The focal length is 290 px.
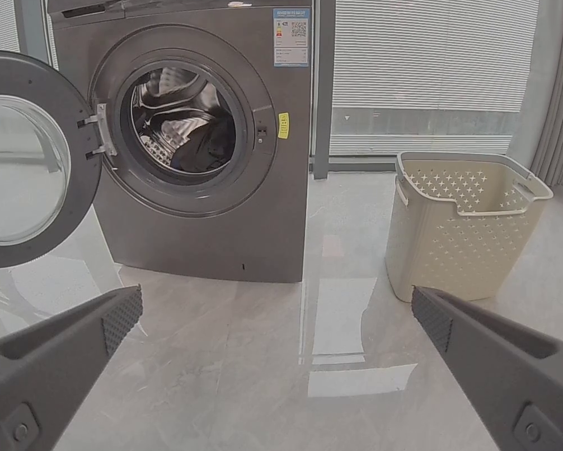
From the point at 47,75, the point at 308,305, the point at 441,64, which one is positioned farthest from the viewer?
the point at 441,64

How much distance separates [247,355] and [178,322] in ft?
0.66

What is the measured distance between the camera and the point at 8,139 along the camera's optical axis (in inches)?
16.31

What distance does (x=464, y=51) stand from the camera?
3.302 ft

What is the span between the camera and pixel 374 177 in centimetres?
135.3

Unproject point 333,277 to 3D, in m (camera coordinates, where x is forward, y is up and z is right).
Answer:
(0.882, -0.155, 0.152)

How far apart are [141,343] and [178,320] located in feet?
0.37

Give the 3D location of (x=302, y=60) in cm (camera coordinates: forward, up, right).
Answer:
(47.7, 30.1, 4.1)

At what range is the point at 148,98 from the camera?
59.7 cm

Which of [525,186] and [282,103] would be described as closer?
[282,103]

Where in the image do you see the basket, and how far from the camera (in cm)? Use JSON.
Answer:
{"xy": [459, 226], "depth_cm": 60.7}

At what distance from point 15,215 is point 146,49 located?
456mm

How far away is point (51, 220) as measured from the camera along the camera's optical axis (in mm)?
557

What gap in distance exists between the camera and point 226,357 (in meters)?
0.68

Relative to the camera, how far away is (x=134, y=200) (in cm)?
70.4

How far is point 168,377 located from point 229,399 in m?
0.14

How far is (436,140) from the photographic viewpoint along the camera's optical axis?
130.7 centimetres

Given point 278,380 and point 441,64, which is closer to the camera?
point 278,380
